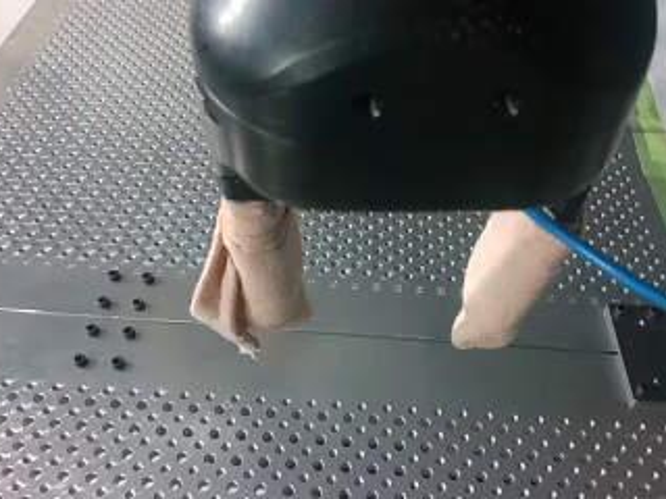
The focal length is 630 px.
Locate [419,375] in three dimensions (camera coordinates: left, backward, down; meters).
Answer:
(-0.072, -0.523, 0.105)

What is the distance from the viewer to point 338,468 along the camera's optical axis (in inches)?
18.30

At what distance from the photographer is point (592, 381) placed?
523 millimetres

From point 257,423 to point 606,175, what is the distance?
0.476m

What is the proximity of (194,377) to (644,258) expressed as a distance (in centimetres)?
44.3

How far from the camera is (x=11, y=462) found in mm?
463

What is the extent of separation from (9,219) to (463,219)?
1.483 ft

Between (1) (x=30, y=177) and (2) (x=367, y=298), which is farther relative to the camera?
(1) (x=30, y=177)

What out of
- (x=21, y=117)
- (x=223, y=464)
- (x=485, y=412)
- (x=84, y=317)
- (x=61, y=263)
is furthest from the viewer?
(x=21, y=117)

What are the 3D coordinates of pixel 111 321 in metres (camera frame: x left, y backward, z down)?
(0.191, -0.551, 0.062)

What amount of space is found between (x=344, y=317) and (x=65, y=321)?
24.0 cm

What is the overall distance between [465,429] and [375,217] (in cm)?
24.4

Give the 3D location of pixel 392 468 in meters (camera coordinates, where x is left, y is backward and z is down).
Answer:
(-0.044, -0.466, 0.164)

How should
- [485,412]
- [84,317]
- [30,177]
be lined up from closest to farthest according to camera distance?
[485,412] → [84,317] → [30,177]

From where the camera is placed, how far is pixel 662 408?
0.506 metres

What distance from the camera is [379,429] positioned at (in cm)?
48.8

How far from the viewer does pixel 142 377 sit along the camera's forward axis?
1.686 feet

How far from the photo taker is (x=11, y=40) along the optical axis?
853 millimetres

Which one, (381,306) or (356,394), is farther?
(381,306)

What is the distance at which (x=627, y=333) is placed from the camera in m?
0.552

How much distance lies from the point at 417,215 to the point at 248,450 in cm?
29.9

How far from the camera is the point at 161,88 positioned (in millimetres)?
792

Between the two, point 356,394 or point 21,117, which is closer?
point 356,394
